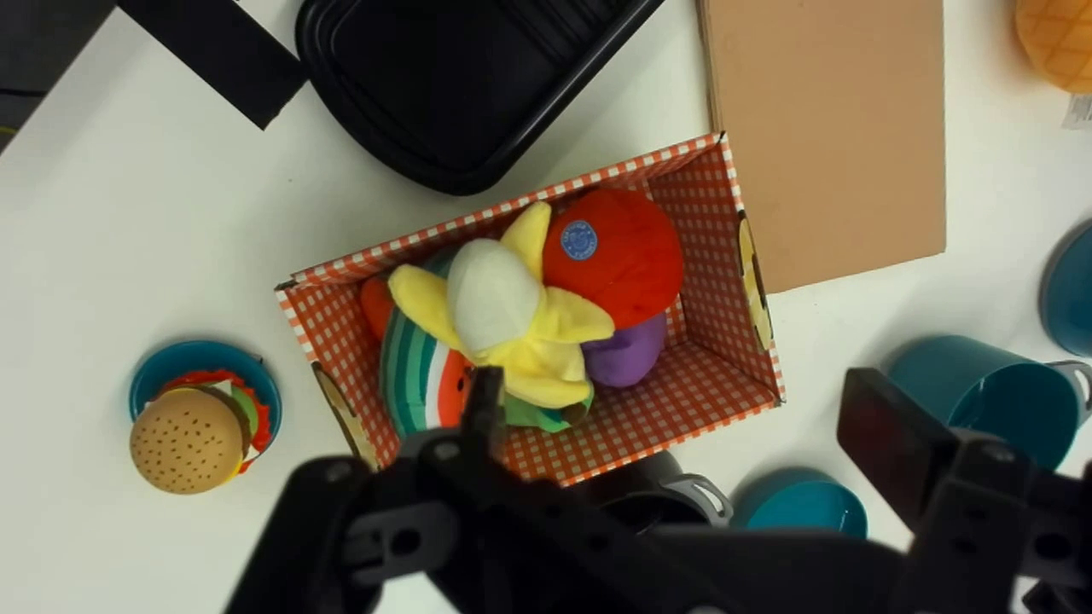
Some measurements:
**Tell me which of the banana plush toy at x=517, y=325 and the basket at x=711, y=385 is more distant from the lens.**
the basket

**Let me know whether the red plush at x=612, y=254 exceeds 4 cm in width. Answer yes or no.**
yes

**How far apart, point to point, are the basket at x=711, y=385 and the banana plush toy at x=517, y=325?**
about 17.2 cm

